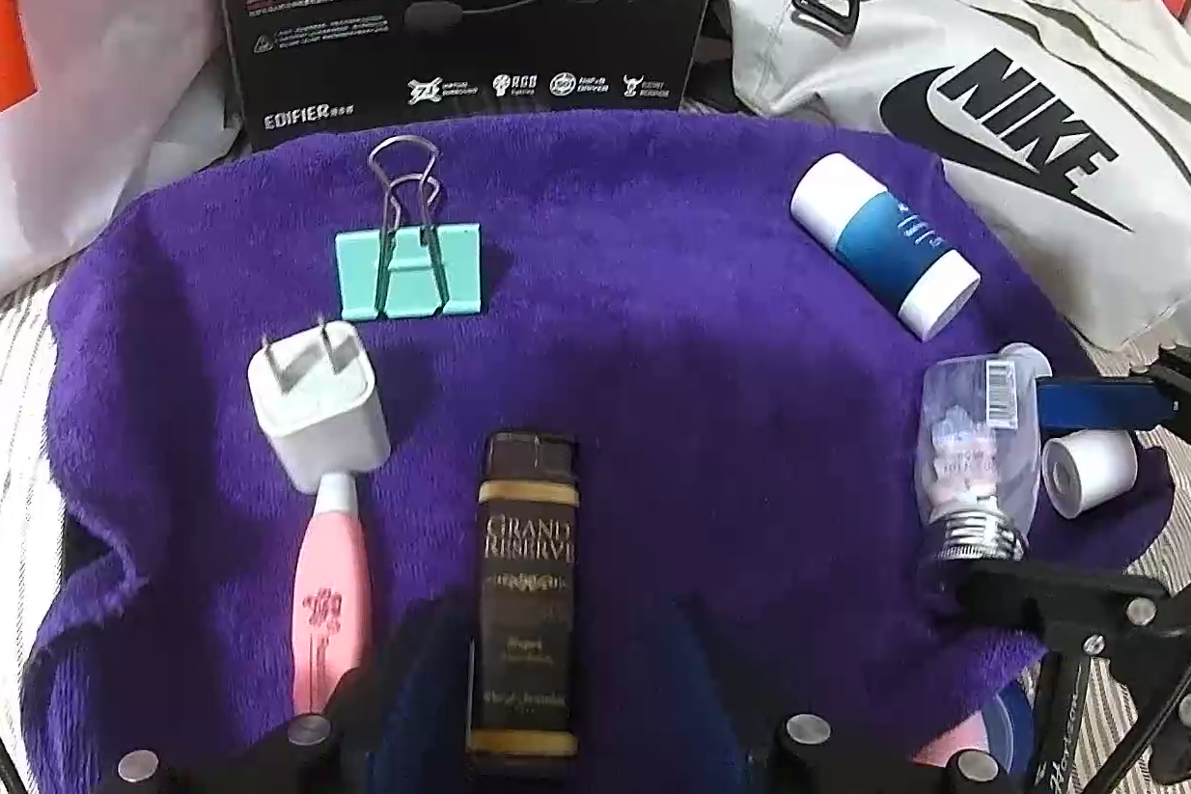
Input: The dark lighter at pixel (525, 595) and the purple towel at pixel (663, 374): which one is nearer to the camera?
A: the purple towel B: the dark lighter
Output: B
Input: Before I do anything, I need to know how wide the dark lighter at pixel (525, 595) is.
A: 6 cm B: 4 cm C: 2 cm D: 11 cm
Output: C
